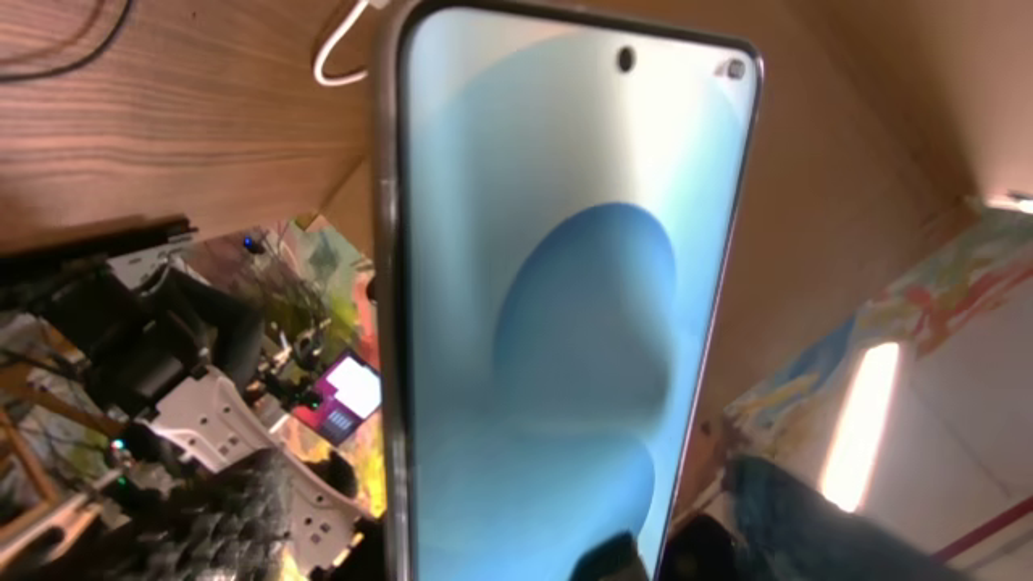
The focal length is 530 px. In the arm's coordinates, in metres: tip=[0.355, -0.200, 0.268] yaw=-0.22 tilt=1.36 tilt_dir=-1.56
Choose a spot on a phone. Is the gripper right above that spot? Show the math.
Phone: pixel (565, 115)
Going straight down, the gripper lands at: (511, 477)
Gap right in the picture ≈ 0.049 m
Gap up in the picture ≈ 0.013 m
Picture right, in the arm's axes = (cos(yaw), sin(yaw)) = (cos(-0.22), sin(-0.22)) = (0.976, -0.218)
Picture up, in the arm's axes = (-sin(yaw), cos(yaw)) = (0.218, 0.976)
Move = gap right · picture right + gap up · picture up = 0.049 · (0.976, -0.218) + 0.013 · (0.218, 0.976) = (0.051, 0.002) m
Target = tip + move = (0.355, -0.200) + (0.051, 0.002) = (0.406, -0.198) m
Length of the move = √(0.051² + 0.002²) = 0.051 m
Lined up (within 0.02 m)? 0.051 ≥ 0.02, so no
